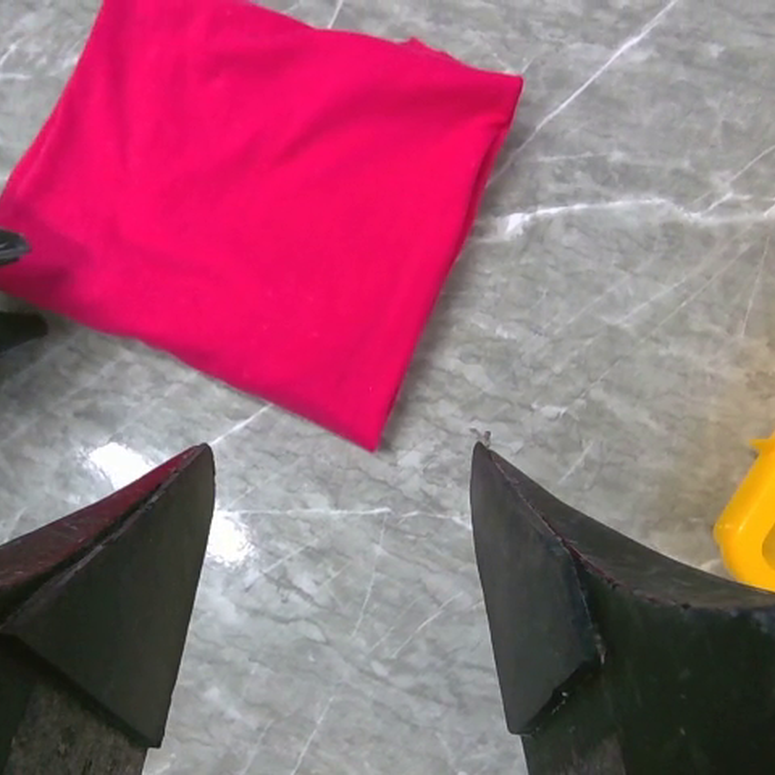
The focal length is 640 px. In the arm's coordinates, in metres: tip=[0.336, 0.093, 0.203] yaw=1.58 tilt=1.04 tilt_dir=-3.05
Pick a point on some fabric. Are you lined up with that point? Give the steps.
Fabric: pixel (246, 186)
Where the gripper would land if lowered vertically: (408, 474)
Offset right in the picture: about -0.088 m
Offset up in the picture: about 0.158 m
Picture right, in the arm's axes = (cos(yaw), sin(yaw)) = (cos(1.58), sin(1.58)) = (-0.009, 1.000)
Picture up, in the arm's axes = (-sin(yaw), cos(yaw)) = (-1.000, -0.009)
Move = offset right * picture right + offset up * picture up = -0.088 * (-0.009, 1.000) + 0.158 * (-1.000, -0.009) = (-0.157, -0.089) m
New position = tip + move = (0.336, 0.093) + (-0.157, -0.089) = (0.179, 0.004) m
Length of the move = sqrt((-0.157)^2 + (-0.089)^2) = 0.180 m
Lined up (within 0.02 m)? 0.180 >= 0.02, so no
